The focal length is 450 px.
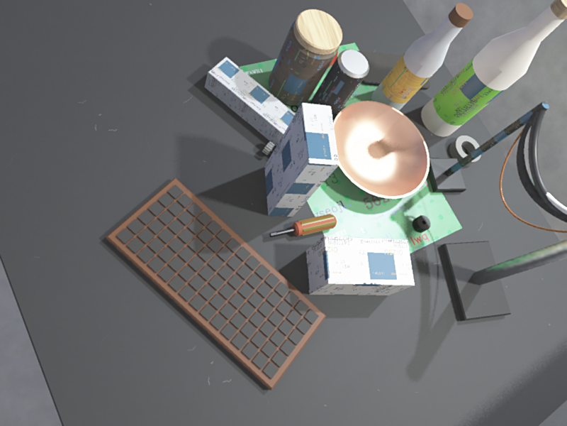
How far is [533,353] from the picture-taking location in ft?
2.48

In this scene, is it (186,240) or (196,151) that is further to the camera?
(196,151)

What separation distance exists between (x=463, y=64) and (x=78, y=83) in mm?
931

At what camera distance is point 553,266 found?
0.84m

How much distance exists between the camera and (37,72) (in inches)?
26.44

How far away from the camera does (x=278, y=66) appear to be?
733 millimetres

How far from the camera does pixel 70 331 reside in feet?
1.84

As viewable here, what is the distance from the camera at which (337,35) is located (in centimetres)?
67.9

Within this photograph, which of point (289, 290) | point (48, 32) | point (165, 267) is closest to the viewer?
point (165, 267)

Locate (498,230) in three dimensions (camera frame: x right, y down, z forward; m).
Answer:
(0.398, 0.032, 0.832)

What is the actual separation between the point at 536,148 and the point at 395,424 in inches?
17.48

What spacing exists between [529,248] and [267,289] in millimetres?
524

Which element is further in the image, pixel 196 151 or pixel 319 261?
pixel 196 151

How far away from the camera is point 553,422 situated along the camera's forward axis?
70.0cm

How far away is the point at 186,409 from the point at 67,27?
0.60m

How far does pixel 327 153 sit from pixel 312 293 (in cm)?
22.5

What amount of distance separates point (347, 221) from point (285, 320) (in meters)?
0.20

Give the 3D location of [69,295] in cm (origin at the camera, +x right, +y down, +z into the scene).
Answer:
(-27.4, 10.6, 57.6)

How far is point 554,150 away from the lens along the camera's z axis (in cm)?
103.8

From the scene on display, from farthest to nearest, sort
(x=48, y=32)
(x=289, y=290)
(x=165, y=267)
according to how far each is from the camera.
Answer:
(x=48, y=32)
(x=289, y=290)
(x=165, y=267)

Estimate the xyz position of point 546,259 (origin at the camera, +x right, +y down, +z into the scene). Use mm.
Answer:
(365, 65, 625)

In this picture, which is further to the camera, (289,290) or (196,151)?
(196,151)

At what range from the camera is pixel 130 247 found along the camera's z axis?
0.60 meters
